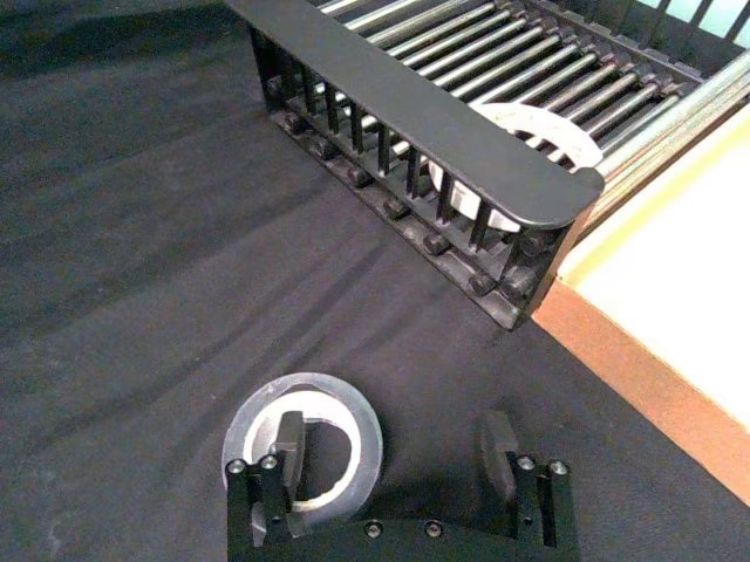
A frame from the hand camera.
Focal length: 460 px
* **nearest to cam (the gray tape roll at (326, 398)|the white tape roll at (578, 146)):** the gray tape roll
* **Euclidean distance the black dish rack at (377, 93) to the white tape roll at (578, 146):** 14 centimeters
